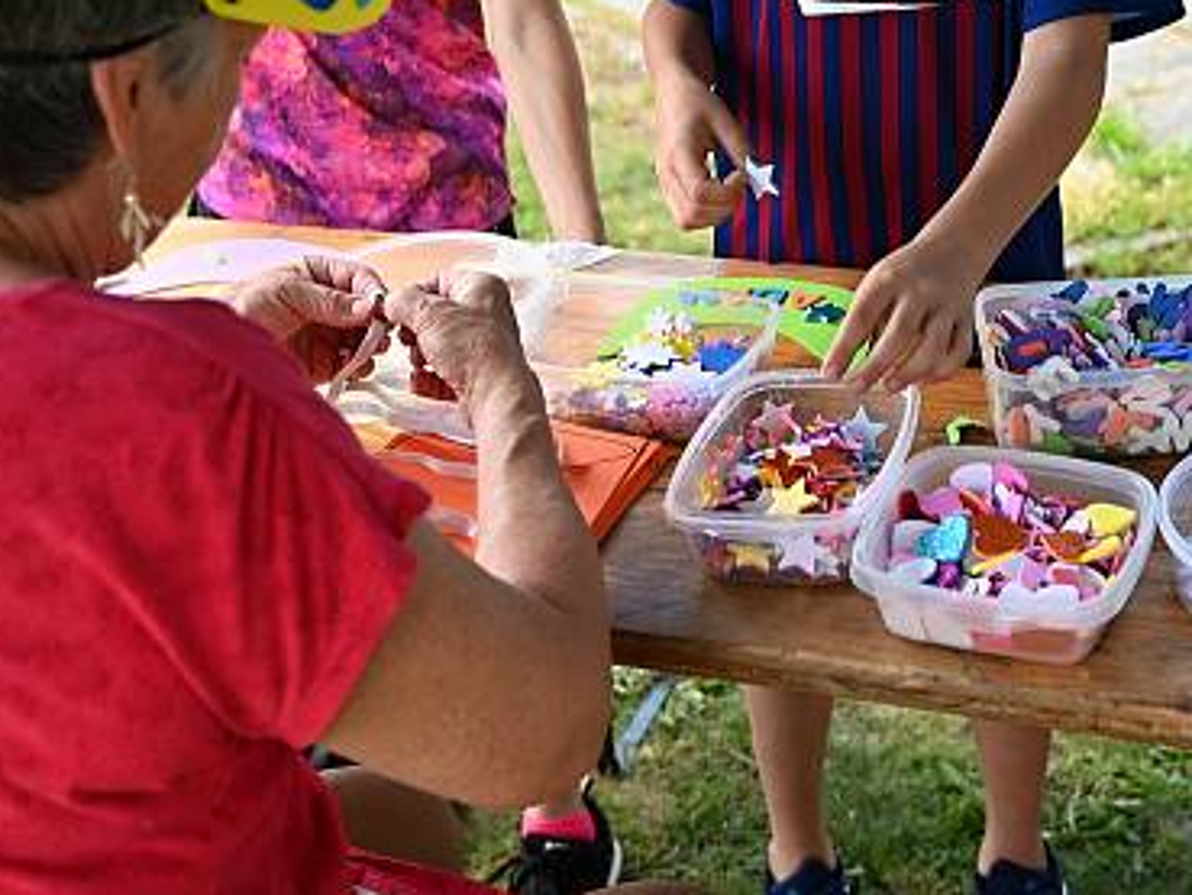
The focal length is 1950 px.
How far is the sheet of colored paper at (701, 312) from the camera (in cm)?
200.1
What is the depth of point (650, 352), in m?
1.893
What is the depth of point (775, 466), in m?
1.562
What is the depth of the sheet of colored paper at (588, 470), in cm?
173.0
